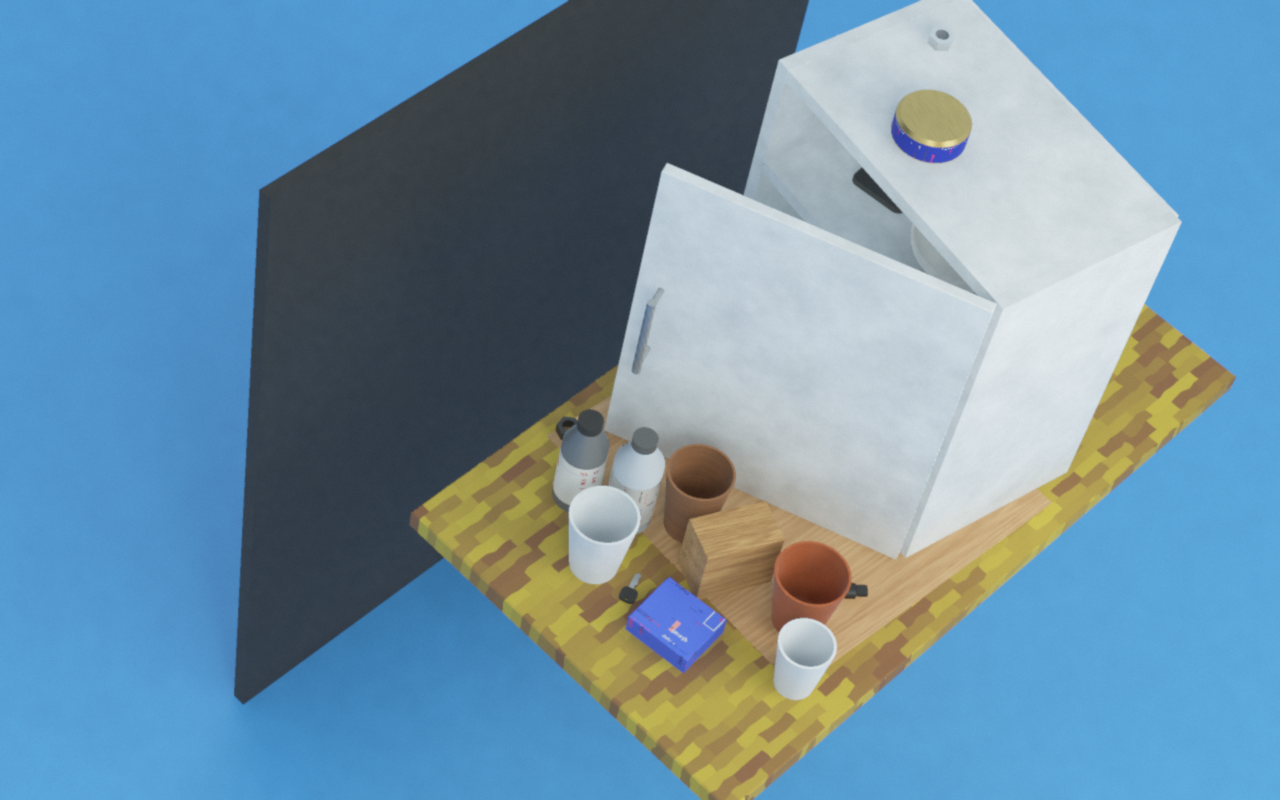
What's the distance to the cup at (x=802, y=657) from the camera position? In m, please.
3.14 m

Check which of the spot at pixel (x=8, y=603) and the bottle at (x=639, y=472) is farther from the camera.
the spot at pixel (x=8, y=603)

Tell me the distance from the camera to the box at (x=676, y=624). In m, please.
3.13 m

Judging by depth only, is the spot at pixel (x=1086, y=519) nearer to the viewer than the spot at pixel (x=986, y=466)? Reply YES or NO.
NO

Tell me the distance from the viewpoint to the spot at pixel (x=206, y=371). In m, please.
4.23 m

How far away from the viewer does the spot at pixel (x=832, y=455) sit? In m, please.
3.17 m

